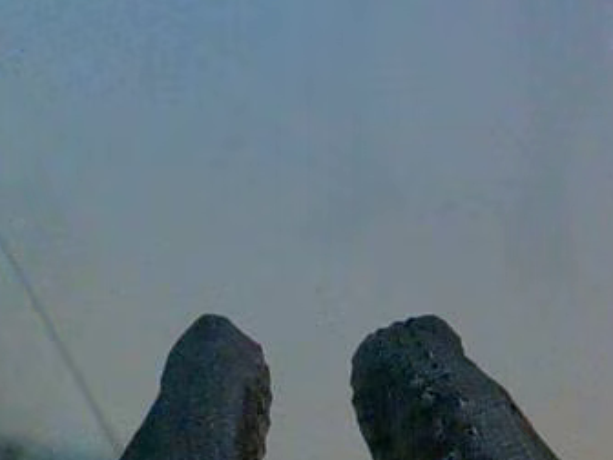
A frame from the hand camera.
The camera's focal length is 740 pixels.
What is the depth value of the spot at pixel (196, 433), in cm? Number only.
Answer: 7.0
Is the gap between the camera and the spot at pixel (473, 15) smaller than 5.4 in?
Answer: no
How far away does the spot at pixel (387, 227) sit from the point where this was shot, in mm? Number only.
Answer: 353
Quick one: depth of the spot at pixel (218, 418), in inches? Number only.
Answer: 2.9
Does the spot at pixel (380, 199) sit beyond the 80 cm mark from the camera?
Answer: no
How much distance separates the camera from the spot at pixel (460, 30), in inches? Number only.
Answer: 10.8
